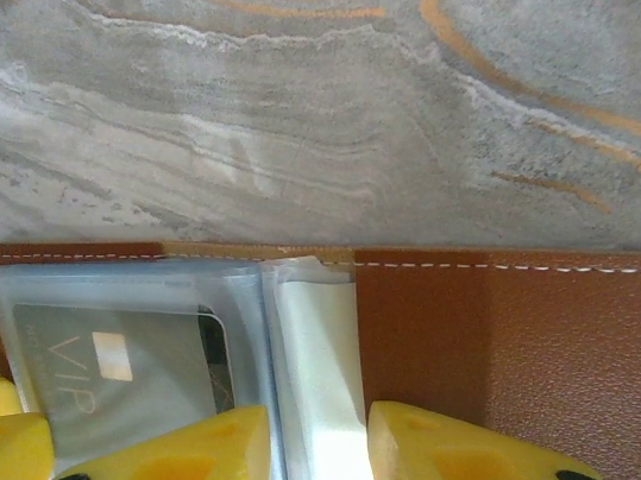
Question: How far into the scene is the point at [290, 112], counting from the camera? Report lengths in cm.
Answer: About 8.4cm.

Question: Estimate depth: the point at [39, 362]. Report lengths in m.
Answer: About 0.105m.

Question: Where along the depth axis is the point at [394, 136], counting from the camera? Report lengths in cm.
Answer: About 8.0cm.

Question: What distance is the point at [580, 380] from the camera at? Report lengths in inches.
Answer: About 3.1in.

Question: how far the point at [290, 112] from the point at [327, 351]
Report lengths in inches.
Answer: About 1.8in.

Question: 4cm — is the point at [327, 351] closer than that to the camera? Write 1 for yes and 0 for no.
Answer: 0

